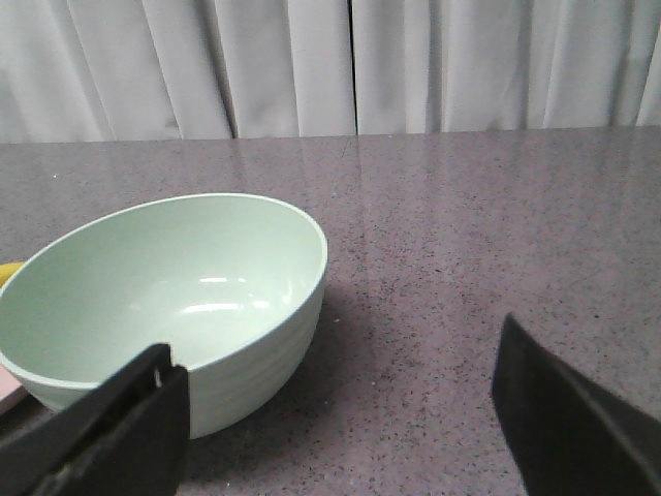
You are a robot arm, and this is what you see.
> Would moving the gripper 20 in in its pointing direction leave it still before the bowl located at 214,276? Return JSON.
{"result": false}
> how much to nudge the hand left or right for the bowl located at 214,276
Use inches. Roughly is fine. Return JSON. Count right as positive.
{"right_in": -4}
